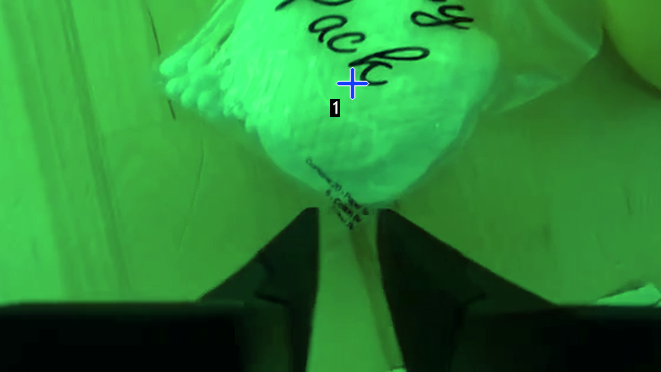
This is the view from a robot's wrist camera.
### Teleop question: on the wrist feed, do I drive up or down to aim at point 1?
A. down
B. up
B

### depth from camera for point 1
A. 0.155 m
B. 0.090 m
B

